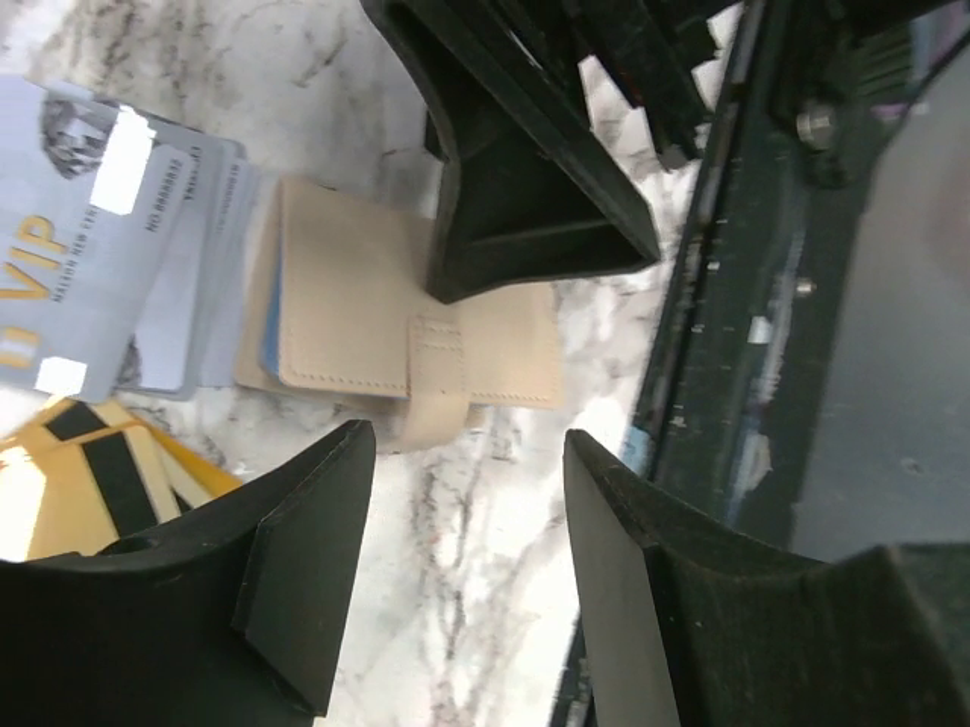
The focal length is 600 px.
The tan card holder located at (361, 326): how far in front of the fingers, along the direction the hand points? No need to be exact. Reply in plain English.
Counting only the direction the gripper points, the tan card holder located at (361, 326) is ahead of the jaw tips by 5 centimeters.

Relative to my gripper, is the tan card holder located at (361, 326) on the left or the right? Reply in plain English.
To bring the tool in line with the tan card holder located at (361, 326), nudge it left.

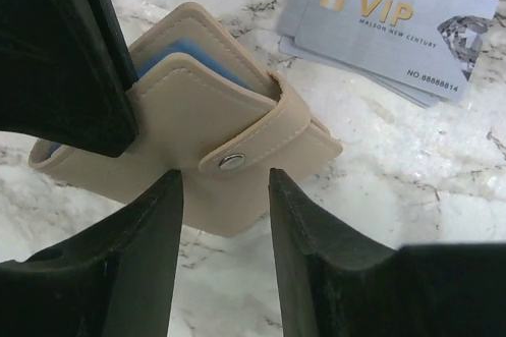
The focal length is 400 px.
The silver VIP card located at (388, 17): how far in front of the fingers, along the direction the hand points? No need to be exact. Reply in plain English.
Counting only the direction the gripper points, the silver VIP card located at (388, 17) is ahead of the jaw tips by 9 centimeters.

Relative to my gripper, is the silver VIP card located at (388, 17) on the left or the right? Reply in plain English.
To bring the tool in line with the silver VIP card located at (388, 17), nudge it right.

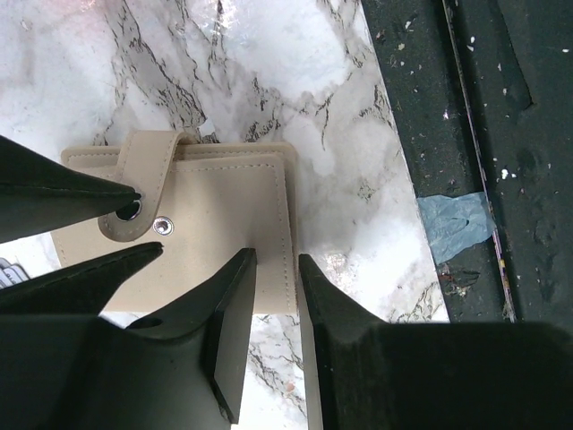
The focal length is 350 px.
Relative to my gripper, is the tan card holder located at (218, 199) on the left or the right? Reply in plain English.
To bring the tool in line with the tan card holder, nudge it left.

